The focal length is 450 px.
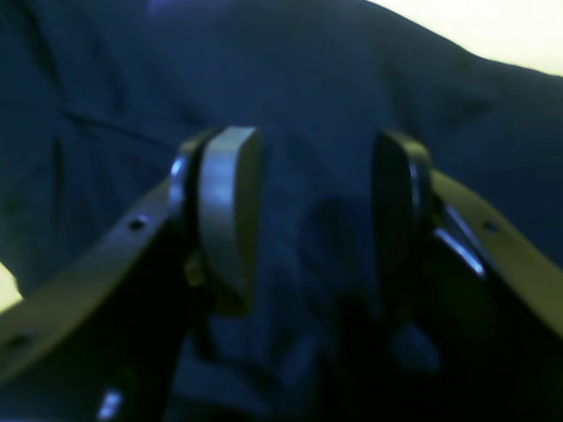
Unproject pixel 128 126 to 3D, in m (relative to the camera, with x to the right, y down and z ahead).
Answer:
(-0.066, -0.038, 0.198)

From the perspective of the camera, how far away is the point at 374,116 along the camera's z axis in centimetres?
15.9

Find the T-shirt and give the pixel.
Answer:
[72, 74]

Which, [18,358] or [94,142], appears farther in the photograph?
[94,142]

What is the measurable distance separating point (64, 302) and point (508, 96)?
5.97 inches

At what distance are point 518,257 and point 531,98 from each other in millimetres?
107

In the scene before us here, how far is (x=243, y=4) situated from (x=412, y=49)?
0.287ft

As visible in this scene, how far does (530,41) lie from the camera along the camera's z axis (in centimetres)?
16.0

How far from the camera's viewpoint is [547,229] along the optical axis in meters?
0.132

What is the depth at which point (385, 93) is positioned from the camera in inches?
6.26

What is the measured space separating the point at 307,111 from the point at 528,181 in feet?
0.266

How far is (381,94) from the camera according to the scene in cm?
15.9

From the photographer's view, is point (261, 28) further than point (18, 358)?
Yes

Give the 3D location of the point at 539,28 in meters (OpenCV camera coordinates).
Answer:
(0.099, -0.069, 0.159)

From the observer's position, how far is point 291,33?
192mm

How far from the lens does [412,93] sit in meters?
0.156

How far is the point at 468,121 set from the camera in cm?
14.9
